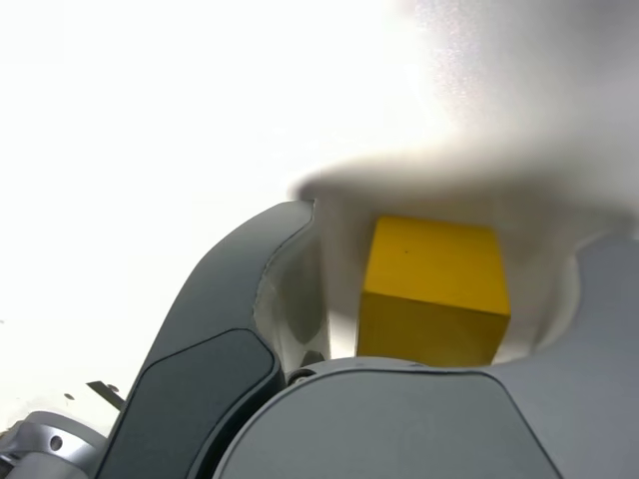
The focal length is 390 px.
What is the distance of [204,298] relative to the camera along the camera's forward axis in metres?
0.09

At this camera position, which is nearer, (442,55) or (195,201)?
(442,55)

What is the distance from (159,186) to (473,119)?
0.395ft

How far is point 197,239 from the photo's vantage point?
0.564ft

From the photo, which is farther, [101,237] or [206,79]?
[101,237]

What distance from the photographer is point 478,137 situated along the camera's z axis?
11.6 centimetres

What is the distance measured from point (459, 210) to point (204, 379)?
0.10m

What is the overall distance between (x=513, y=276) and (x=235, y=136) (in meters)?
0.11

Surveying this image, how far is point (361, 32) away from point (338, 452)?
4.05 inches

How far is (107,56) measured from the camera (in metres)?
0.13

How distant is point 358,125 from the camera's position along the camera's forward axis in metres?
0.12

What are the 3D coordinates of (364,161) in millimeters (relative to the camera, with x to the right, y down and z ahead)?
(16, -26, 130)

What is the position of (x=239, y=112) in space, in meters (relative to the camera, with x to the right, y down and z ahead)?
(-0.026, -0.043, 0.131)

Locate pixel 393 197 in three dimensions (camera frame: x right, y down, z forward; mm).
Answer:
(27, -15, 135)

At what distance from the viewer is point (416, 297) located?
10.9 cm

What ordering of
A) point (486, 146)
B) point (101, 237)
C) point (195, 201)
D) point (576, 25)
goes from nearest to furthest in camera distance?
point (576, 25), point (486, 146), point (195, 201), point (101, 237)

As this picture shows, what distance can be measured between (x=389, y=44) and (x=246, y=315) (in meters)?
0.08

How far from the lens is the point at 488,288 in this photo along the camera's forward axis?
0.11 m

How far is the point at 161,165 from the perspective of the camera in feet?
0.50

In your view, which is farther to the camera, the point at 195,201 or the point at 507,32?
the point at 195,201

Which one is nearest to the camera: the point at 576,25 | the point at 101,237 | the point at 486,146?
the point at 576,25

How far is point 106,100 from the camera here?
5.59 inches

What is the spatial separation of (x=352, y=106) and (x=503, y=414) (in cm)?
9.4
